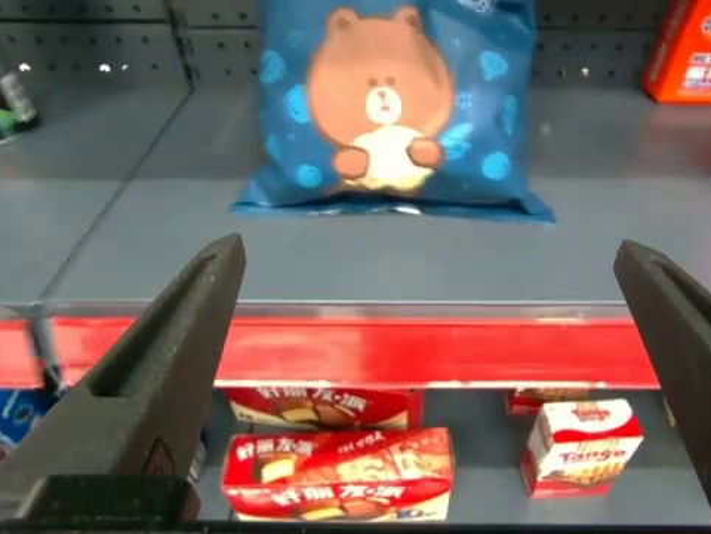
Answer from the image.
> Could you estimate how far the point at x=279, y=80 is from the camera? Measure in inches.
11.1
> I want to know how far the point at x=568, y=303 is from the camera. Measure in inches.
10.1
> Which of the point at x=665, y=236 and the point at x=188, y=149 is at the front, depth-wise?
point at x=665, y=236
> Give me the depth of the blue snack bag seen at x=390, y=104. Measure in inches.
10.9
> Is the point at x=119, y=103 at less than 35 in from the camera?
Yep
